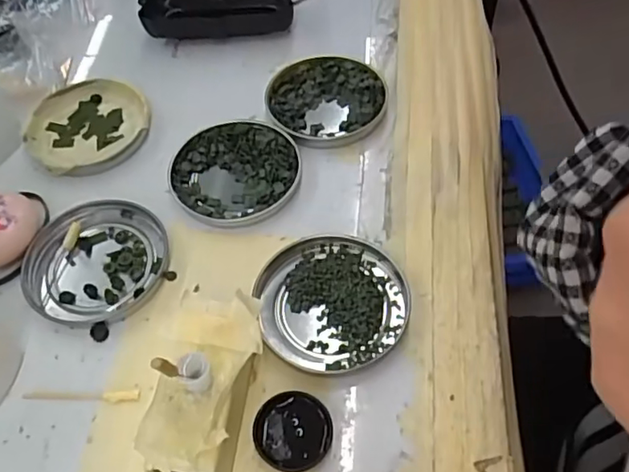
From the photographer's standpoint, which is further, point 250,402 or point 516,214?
point 516,214

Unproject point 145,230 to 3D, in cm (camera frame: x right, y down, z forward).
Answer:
(-9.9, -0.3, 33.6)

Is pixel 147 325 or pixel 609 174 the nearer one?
pixel 609 174

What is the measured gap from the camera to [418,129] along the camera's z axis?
1.193 ft

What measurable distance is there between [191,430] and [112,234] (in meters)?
0.146

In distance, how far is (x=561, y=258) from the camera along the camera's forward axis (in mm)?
197

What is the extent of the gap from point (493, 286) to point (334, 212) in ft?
0.322

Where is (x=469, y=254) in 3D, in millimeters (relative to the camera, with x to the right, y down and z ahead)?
(85, 11, 318)

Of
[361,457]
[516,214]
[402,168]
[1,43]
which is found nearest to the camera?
[361,457]

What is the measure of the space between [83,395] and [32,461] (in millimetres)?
36

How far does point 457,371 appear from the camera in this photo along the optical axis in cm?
28.0

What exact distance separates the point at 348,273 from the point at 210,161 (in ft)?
0.401

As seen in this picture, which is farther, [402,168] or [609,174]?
[402,168]

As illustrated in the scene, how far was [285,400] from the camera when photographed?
0.888 ft

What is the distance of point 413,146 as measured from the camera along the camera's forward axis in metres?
0.357

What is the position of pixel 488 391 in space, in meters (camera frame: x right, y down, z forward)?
(0.083, 0.074, 0.274)

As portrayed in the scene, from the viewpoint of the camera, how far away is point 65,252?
0.329 m

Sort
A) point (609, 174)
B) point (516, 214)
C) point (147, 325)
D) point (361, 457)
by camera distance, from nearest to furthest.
point (609, 174), point (361, 457), point (147, 325), point (516, 214)

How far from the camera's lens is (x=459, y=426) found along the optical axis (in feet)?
0.869

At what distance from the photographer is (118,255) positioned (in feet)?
1.066

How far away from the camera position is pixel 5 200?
0.326 m

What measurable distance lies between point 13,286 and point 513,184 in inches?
43.34

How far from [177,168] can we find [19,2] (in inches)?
8.43
